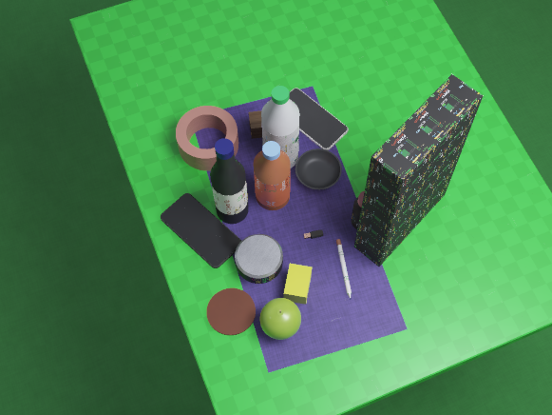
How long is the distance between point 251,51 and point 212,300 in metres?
0.540

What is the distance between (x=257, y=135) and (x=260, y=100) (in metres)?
0.087

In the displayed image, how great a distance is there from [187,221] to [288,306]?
264mm

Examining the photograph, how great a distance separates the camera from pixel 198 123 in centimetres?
157.6

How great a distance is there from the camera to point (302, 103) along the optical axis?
161.4cm

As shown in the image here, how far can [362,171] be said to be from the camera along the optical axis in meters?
1.556

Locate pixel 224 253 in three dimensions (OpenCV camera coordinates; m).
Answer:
(-0.092, 0.083, 1.476)

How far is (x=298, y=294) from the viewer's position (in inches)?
55.51

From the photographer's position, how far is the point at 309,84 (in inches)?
64.75

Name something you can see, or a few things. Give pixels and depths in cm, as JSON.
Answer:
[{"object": "can", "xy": [258, 258], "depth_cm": 144.2}, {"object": "phone", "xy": [200, 230], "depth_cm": 149.6}]

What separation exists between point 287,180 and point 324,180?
122 mm

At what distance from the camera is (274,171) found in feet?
4.605

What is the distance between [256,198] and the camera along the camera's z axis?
151.7 centimetres

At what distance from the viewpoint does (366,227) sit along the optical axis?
1382 millimetres

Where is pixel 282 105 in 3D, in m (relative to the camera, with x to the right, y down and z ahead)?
(0.011, -0.174, 1.392)
